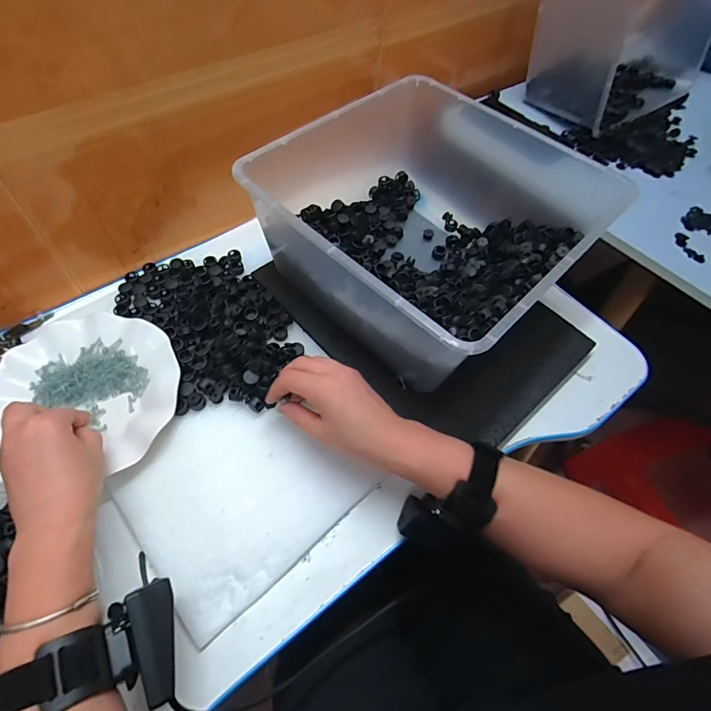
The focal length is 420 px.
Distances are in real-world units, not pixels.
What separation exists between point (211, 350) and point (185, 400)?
0.189 ft

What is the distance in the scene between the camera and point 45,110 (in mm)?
353

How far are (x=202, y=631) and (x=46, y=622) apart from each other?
12.6cm

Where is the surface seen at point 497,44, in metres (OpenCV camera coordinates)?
(0.226, -0.500, 0.677)

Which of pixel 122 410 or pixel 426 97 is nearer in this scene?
pixel 122 410

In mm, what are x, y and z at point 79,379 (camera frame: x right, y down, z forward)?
(-281, 24, 419)

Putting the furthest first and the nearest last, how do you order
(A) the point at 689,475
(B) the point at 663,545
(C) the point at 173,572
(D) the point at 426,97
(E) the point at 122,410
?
(A) the point at 689,475
(D) the point at 426,97
(E) the point at 122,410
(C) the point at 173,572
(B) the point at 663,545

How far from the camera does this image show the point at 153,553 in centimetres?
36.5

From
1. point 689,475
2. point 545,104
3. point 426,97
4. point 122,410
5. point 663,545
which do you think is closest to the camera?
point 663,545

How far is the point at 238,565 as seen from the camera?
365 millimetres

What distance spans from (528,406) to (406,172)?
14.59 inches

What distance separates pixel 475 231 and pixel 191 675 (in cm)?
54.8

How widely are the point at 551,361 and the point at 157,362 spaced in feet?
1.436

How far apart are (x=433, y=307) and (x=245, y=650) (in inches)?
13.50

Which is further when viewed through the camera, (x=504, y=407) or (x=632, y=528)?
(x=504, y=407)

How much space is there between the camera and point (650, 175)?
0.622 metres

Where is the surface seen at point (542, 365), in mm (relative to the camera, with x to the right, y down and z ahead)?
(210, 10, 492)

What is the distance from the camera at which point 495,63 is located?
70.0 cm

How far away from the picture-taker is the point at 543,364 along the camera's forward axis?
49.2 centimetres

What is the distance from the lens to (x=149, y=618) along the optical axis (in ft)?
0.938

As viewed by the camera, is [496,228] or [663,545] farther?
[496,228]

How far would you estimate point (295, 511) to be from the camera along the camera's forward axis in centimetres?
38.9

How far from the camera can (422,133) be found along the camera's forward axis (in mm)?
587
